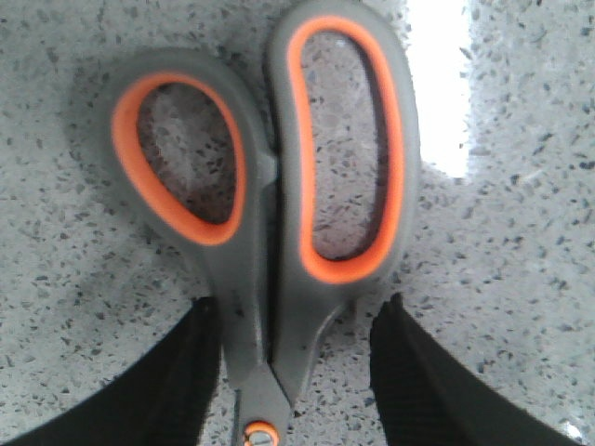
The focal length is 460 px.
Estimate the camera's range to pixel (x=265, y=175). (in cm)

About 11.5cm.

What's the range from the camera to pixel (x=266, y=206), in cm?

About 11.8cm.

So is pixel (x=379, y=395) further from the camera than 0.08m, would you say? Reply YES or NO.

YES.

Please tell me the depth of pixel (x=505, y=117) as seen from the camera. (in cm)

About 11.7cm.

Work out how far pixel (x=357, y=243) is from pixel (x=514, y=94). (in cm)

About 5.5cm.

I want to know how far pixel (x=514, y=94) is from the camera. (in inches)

About 4.5in.

